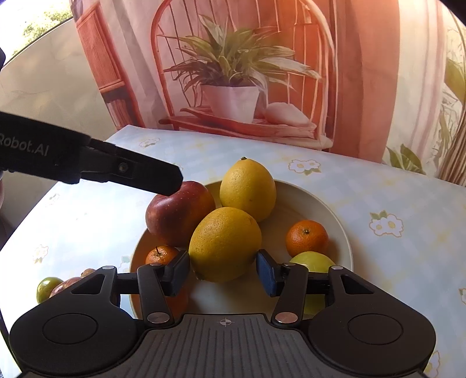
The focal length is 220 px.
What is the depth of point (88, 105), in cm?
76.6
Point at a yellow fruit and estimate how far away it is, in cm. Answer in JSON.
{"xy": [225, 242], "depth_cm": 13.3}
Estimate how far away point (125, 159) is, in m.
0.10
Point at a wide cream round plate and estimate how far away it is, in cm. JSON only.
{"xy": [240, 295], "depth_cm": 17.3}
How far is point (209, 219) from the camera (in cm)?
14.3
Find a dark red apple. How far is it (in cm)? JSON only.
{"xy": [174, 217], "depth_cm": 18.0}
